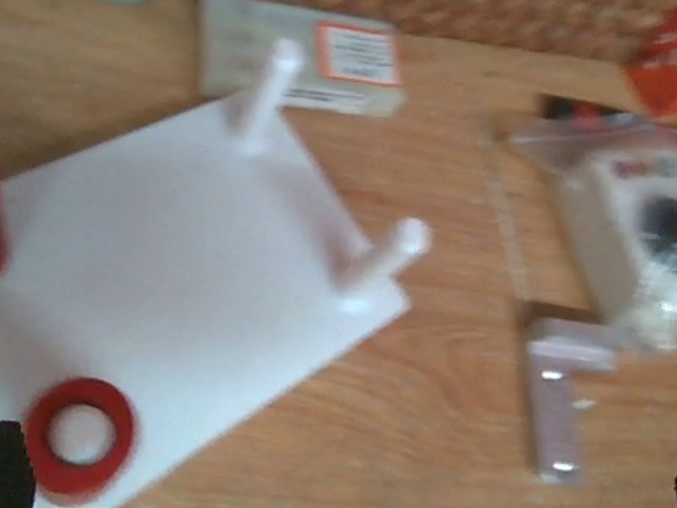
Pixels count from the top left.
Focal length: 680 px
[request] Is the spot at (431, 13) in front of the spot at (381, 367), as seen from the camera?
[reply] No.
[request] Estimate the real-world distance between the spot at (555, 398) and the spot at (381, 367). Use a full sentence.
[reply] Measured in 3D, the distance from the spot at (555, 398) to the spot at (381, 367) is 0.083 m.
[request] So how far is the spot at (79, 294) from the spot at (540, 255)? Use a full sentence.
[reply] The actual distance between the spot at (79, 294) and the spot at (540, 255) is close to 0.221 m.
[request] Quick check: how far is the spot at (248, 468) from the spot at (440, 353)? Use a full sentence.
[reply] The 3D distance between the spot at (248, 468) and the spot at (440, 353) comes to 0.098 m.
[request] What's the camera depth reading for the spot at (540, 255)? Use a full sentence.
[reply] By my estimate, the spot at (540, 255) is 0.347 m from the camera.
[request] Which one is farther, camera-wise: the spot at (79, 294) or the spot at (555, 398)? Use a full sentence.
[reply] Ranking the spot at (79, 294) and the spot at (555, 398) by depth, the farther comes out as the spot at (555, 398).
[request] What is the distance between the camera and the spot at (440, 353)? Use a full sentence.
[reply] The z-distance from the camera to the spot at (440, 353) is 0.305 m.
